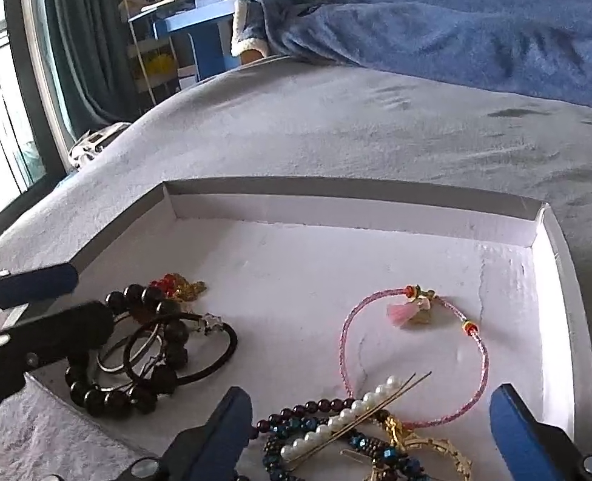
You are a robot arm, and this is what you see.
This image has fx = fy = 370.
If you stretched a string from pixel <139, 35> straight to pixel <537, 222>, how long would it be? 226.4 cm
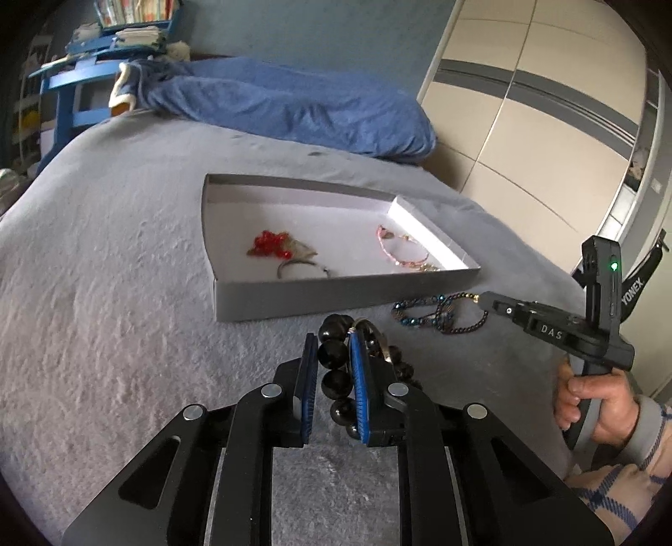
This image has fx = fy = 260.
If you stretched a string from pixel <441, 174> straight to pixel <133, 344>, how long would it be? 193.1 cm
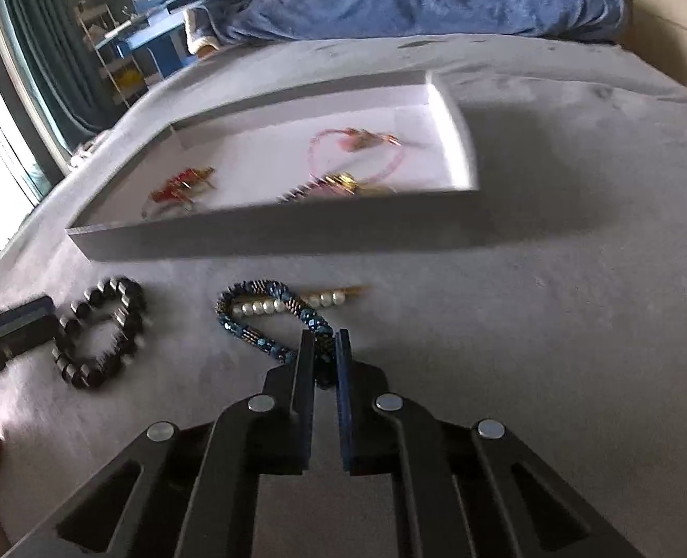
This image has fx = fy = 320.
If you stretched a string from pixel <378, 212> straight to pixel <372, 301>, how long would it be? 3.9 cm
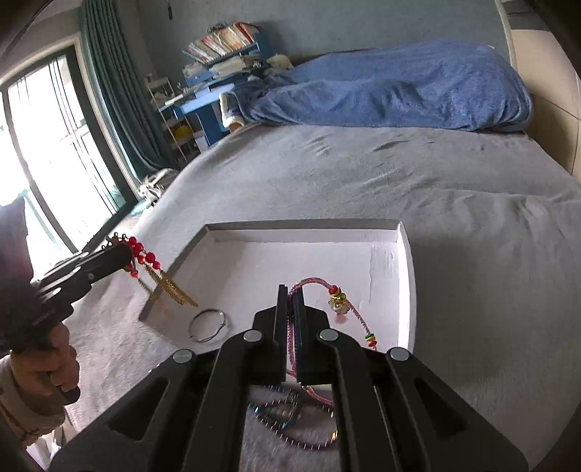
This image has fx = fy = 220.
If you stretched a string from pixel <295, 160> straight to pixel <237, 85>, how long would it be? 75.6 cm
